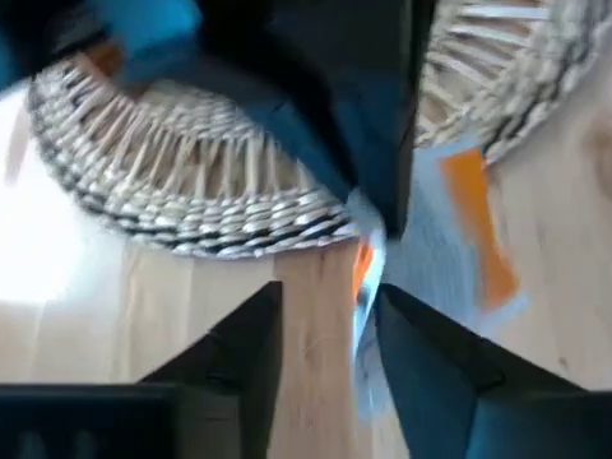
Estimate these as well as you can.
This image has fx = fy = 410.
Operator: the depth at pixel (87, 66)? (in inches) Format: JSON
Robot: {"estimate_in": 10.3}
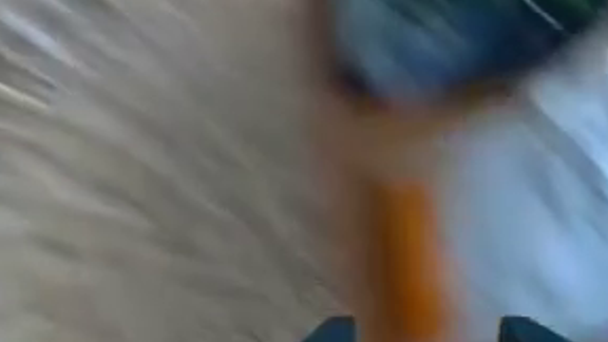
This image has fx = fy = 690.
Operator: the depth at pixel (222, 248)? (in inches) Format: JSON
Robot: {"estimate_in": 8.8}
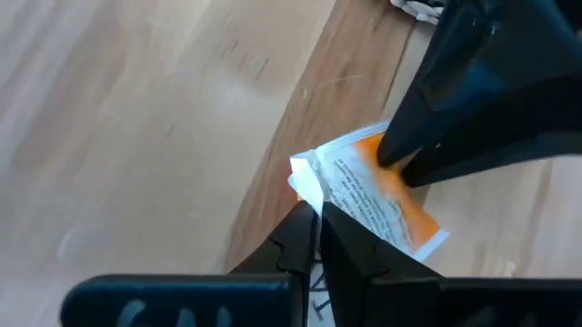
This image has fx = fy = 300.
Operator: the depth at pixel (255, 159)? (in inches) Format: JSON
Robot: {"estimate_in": 4.4}
